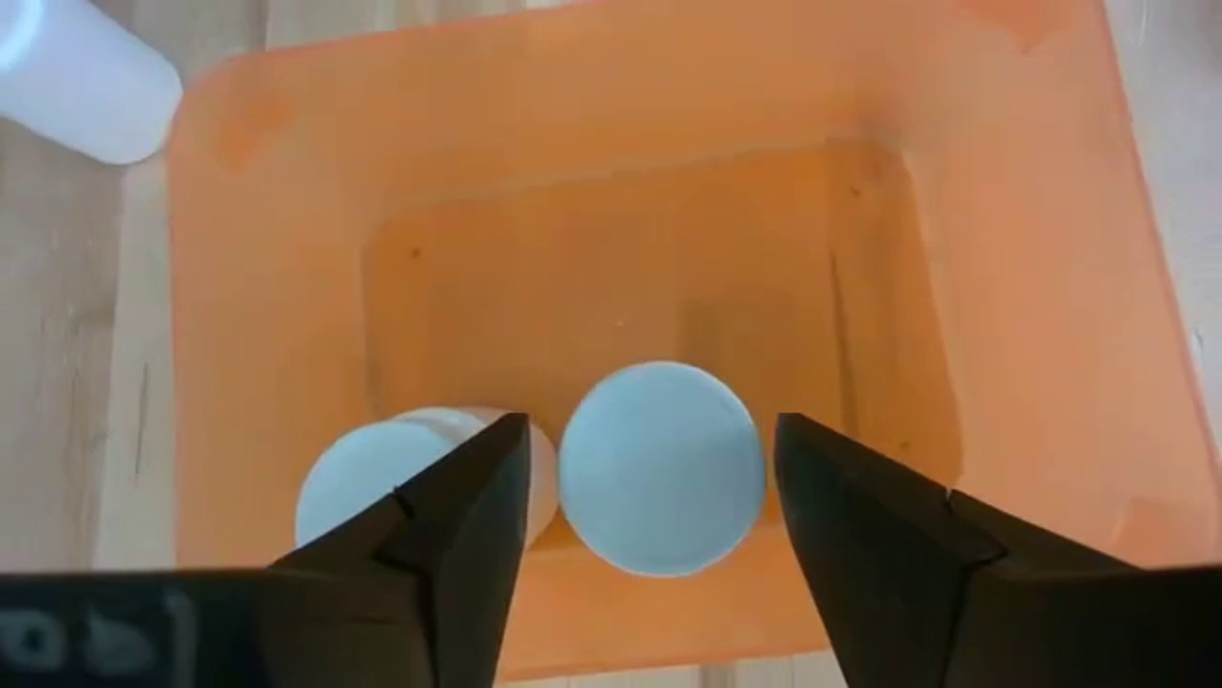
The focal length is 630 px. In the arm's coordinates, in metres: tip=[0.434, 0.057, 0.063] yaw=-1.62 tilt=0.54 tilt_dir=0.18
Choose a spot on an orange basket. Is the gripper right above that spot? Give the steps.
Orange basket: at (799, 193)
Spot straight below the gripper: (667, 449)
Gap right in the picture ≈ 0.036 m
Gap up in the picture ≈ 0.075 m
Picture right, in the arm's axes = (cos(yaw), sin(yaw)) = (cos(-1.62), sin(-1.62)) = (-0.049, -0.999)
Picture up, in the arm's axes = (-sin(yaw), cos(yaw)) = (0.999, -0.049)
Move = gap right · picture right + gap up · picture up = 0.036 · (-0.049, -0.999) + 0.075 · (0.999, -0.049) = (0.073, -0.040) m
Target = tip + move = (0.434, 0.057) + (0.073, -0.040) = (0.507, 0.017) m
Distance to move = √(0.073² + (-0.040)²) = 0.083 m
Lined up (within 0.02 m)? 0.083 ≥ 0.02, so no
